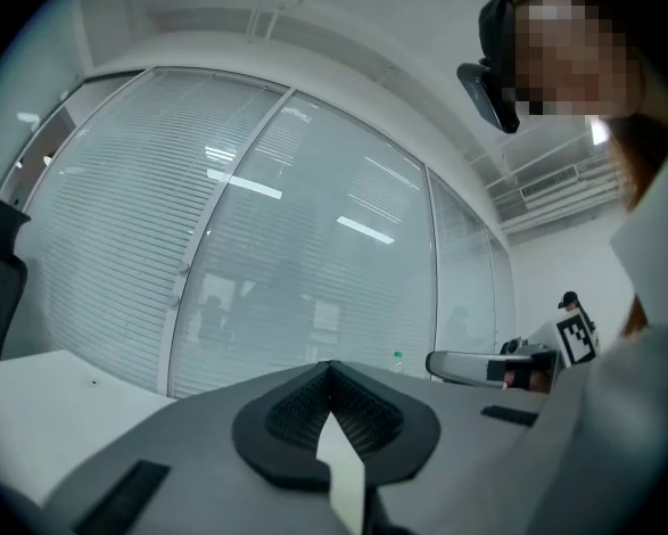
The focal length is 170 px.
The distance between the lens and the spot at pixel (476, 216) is 57.1 in.
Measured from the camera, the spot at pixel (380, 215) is 31.2 in away.
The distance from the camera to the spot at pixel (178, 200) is 16.8 in.
